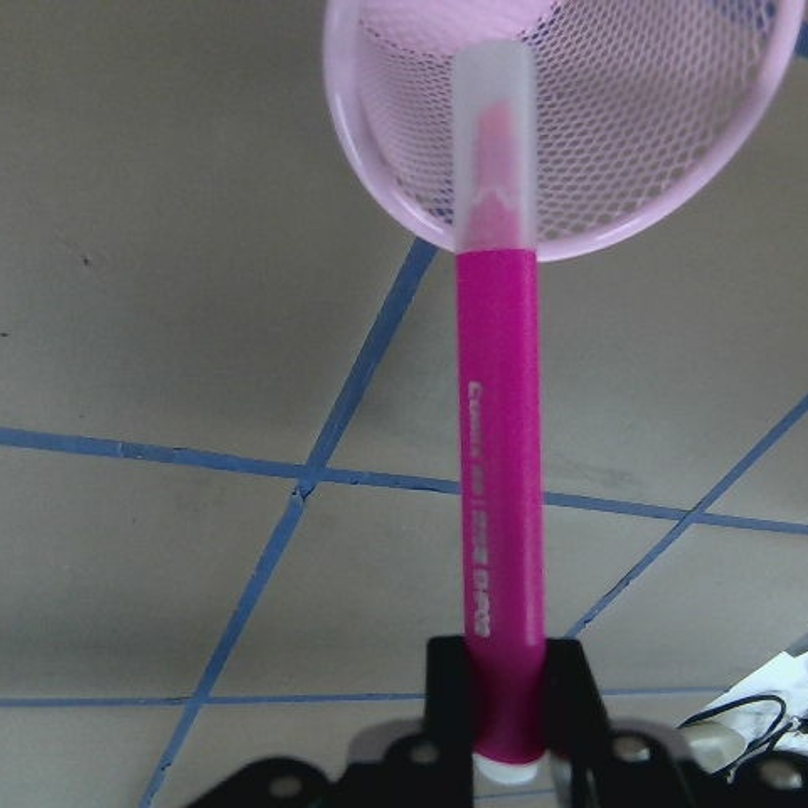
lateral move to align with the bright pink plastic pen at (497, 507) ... left by 3 mm
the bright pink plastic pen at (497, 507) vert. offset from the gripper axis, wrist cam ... up by 42 mm
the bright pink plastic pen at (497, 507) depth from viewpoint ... 138 mm
